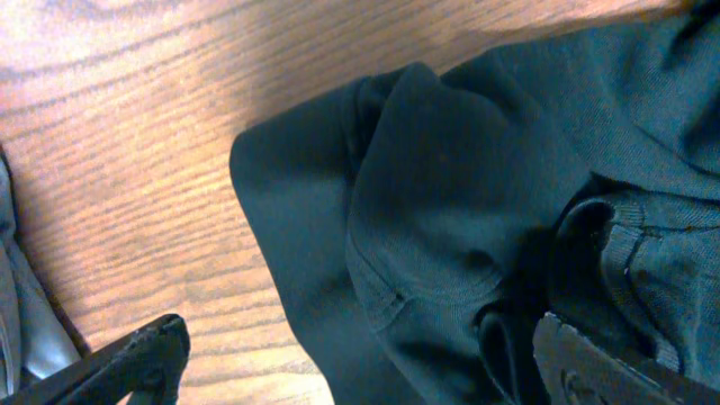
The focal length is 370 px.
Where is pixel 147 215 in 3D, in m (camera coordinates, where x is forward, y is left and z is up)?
(0.205, 0.121, -0.007)

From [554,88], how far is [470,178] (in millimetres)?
54

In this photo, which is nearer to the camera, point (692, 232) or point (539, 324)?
point (539, 324)

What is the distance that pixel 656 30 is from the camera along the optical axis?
0.152 metres

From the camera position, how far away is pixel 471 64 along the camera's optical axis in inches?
6.29

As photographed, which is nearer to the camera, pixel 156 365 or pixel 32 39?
pixel 156 365

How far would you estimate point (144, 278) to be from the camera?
0.210 metres

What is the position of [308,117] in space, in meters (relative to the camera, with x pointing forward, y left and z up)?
(0.176, 0.026, 0.041)

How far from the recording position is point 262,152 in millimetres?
178

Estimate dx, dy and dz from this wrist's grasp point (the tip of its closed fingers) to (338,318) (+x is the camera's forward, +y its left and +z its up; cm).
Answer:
(8.6, 1.1, -2.4)

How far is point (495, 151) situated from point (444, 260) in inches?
1.92

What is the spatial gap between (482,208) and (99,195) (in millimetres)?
208

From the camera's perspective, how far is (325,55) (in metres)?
0.180

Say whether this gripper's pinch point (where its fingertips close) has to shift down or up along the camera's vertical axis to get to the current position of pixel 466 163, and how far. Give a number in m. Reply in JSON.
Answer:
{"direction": "up", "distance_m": 0.050}

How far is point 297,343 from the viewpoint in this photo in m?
0.201

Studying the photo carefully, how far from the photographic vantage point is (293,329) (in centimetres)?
18.9

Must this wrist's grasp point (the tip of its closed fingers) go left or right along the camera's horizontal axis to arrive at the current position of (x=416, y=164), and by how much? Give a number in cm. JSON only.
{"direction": "right", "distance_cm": 2.3}

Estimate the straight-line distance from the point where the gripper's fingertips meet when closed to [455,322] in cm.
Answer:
8.0

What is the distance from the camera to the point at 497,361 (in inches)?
6.16

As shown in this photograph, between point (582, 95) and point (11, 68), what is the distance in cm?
29.9

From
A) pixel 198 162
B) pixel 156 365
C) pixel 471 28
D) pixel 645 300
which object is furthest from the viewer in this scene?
pixel 198 162

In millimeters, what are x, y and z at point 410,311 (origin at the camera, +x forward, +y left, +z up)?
(163, -21, -48)

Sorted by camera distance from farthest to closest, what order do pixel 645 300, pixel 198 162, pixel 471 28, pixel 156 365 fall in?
1. pixel 198 162
2. pixel 471 28
3. pixel 645 300
4. pixel 156 365

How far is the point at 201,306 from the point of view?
0.206m

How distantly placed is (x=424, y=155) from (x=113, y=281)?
0.195m

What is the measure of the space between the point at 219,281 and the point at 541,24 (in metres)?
0.207
